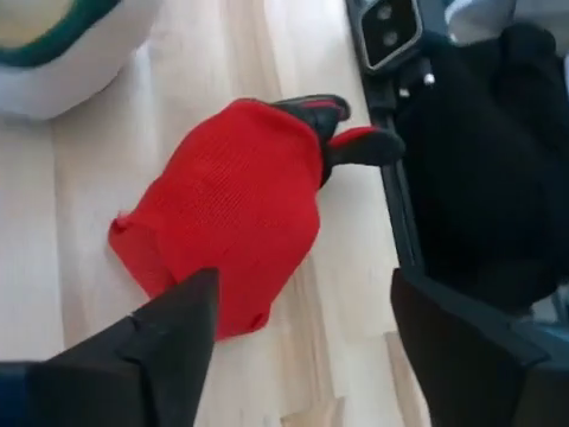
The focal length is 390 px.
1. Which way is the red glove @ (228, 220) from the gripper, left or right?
left
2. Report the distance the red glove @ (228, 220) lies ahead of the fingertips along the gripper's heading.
0.042m
